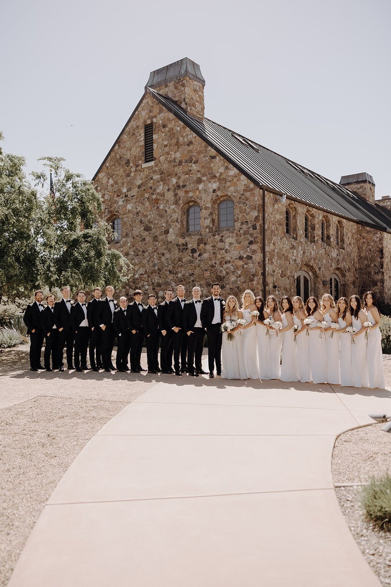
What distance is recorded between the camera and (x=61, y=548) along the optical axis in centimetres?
329

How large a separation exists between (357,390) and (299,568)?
21.6ft

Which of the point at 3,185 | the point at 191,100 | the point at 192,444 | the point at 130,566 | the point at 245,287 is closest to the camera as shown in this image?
the point at 130,566

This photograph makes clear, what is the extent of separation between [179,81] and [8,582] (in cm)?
2357

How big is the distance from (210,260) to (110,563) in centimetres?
1717

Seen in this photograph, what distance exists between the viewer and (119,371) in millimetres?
11609

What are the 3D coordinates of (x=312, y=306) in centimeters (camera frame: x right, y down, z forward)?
(255, 28, 1031)

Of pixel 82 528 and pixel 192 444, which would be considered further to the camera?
pixel 192 444

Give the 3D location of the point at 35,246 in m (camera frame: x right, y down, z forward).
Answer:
(-4.98, -1.47, 14.71)

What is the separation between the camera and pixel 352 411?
7.20 meters

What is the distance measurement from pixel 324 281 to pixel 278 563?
2062 cm

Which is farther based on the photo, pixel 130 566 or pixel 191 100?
pixel 191 100

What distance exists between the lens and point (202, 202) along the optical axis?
20234mm

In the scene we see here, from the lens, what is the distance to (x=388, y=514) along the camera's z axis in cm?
357

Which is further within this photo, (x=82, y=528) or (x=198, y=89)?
(x=198, y=89)

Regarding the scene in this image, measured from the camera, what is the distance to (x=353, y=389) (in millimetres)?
9328

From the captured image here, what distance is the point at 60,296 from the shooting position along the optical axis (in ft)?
69.2

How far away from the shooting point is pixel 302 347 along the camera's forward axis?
403 inches

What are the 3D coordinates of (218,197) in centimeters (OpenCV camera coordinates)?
(96, -404, 1977)

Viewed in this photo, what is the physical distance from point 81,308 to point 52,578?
9.41m

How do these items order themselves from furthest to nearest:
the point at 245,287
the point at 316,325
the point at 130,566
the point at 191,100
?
1. the point at 191,100
2. the point at 245,287
3. the point at 316,325
4. the point at 130,566

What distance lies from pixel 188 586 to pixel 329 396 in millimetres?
6064

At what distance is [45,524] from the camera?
3.63 metres
